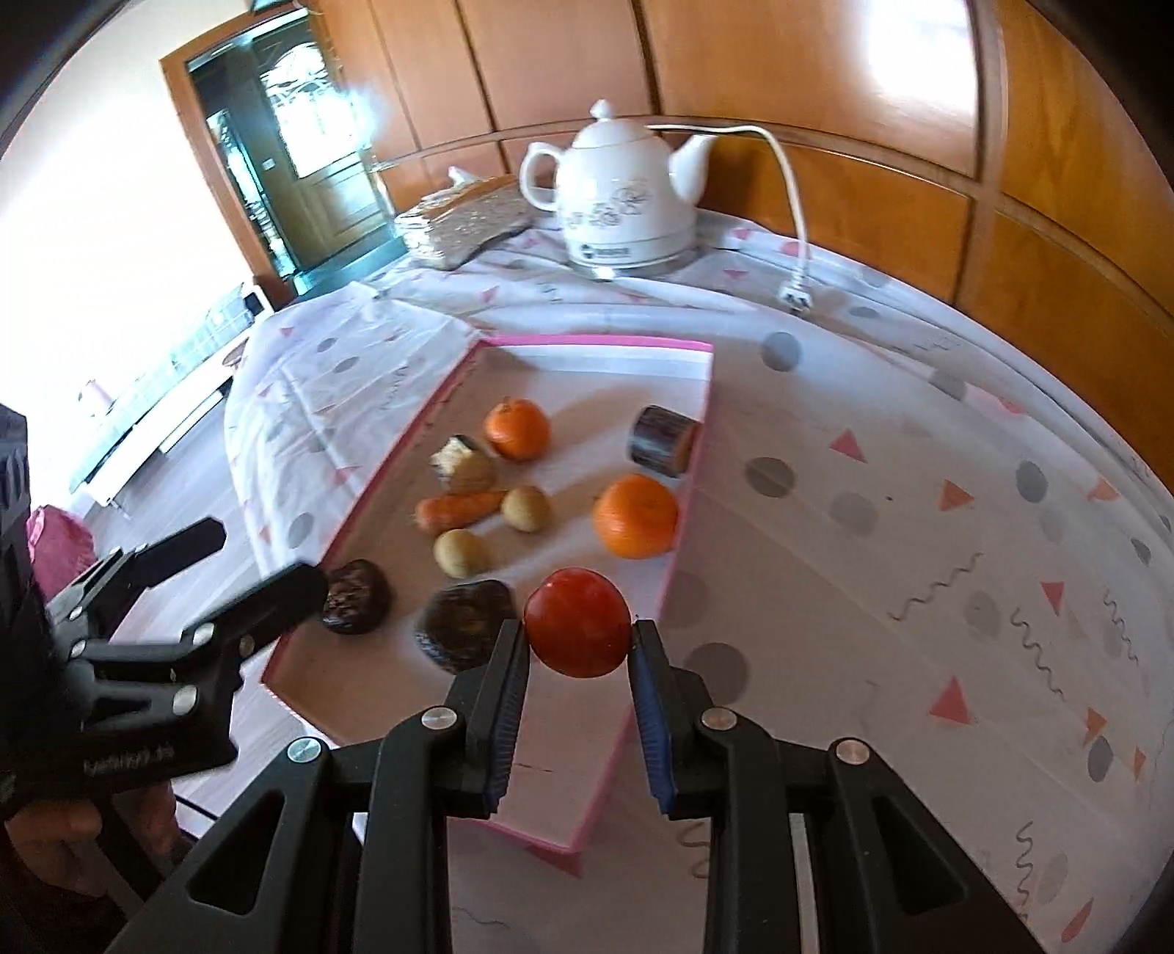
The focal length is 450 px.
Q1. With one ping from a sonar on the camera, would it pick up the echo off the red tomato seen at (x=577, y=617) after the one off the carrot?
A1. no

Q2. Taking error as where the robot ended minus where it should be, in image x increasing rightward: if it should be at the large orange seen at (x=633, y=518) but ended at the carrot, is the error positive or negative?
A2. negative

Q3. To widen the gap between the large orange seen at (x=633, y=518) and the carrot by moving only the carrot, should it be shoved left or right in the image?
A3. left

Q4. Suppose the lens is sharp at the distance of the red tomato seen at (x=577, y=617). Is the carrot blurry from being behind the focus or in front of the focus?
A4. behind the focus

